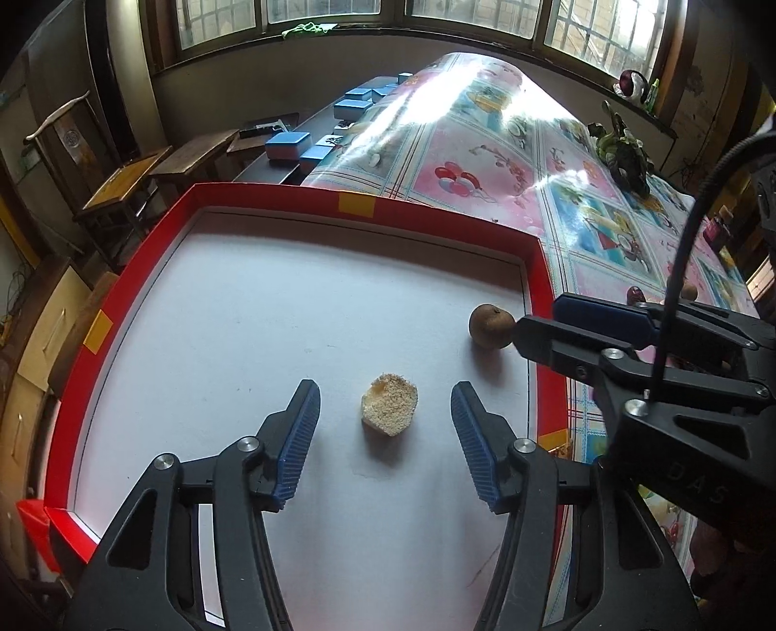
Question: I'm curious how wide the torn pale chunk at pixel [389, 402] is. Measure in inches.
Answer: 0.9 in

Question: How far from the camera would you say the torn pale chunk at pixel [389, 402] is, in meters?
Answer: 0.125 m

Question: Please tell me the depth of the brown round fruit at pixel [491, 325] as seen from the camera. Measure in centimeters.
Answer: 14.6 cm

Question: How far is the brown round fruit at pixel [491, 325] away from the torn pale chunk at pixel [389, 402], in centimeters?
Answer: 6.5 cm

